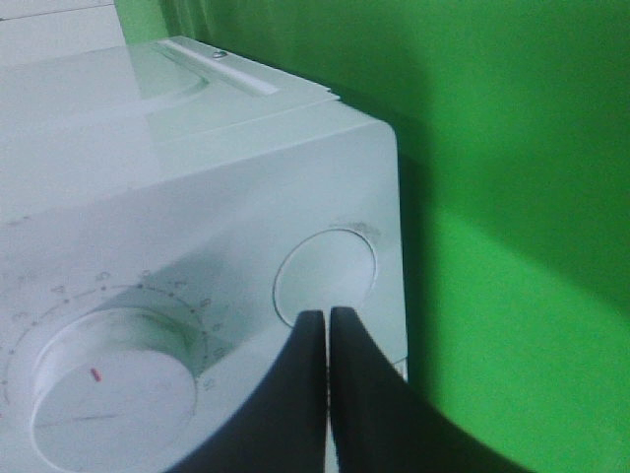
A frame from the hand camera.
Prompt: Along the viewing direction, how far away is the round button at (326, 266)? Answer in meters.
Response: 0.148 m

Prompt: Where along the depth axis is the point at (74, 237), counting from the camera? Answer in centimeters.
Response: 11.4 cm

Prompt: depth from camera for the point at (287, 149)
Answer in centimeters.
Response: 13.4 cm

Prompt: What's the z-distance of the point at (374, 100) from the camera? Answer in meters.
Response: 0.179 m

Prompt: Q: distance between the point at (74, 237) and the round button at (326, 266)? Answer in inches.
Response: 2.7 in

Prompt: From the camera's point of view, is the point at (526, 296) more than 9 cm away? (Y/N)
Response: Y

